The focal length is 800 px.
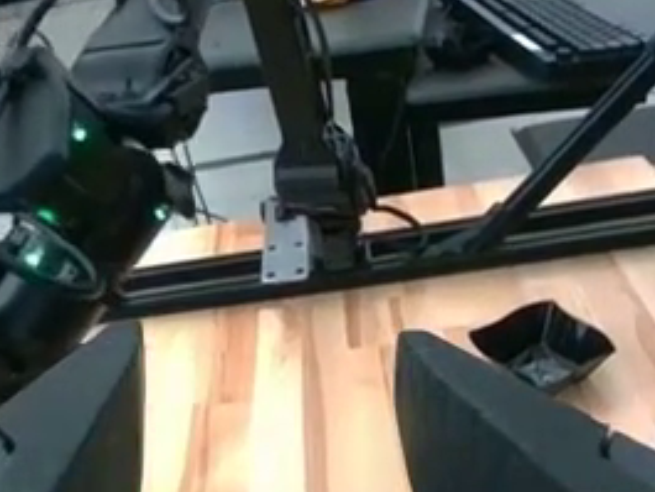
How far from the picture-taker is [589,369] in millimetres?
682

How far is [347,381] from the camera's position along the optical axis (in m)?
0.730

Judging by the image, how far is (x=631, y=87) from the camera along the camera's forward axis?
0.758 meters

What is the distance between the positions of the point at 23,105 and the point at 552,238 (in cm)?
61.0

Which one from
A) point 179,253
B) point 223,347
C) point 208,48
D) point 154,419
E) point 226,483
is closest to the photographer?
point 226,483

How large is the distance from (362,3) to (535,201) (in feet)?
1.831

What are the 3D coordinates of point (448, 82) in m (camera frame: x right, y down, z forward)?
(0.158, -0.221, 1.116)

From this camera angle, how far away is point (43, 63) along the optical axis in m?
0.359

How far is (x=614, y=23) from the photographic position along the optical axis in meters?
1.086

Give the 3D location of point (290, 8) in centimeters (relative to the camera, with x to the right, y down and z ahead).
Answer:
(-3.2, -19.6, 65.8)

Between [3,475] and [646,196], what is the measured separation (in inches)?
34.82

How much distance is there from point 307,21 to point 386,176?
0.529 metres

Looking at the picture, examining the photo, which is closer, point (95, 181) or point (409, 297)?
point (95, 181)

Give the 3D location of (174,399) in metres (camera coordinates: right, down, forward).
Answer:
(-0.145, 0.143, 0.741)

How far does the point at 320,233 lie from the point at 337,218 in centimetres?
2.8

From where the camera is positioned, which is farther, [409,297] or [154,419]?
[409,297]

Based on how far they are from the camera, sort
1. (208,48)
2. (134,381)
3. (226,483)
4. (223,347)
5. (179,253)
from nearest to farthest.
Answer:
1. (134,381)
2. (226,483)
3. (223,347)
4. (179,253)
5. (208,48)

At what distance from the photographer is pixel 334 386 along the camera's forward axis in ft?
2.390

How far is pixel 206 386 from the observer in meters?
0.752

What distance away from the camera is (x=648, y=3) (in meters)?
1.135

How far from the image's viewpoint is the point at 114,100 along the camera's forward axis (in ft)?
1.326

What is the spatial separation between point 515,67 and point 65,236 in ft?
2.764

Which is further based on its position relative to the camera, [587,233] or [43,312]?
[587,233]
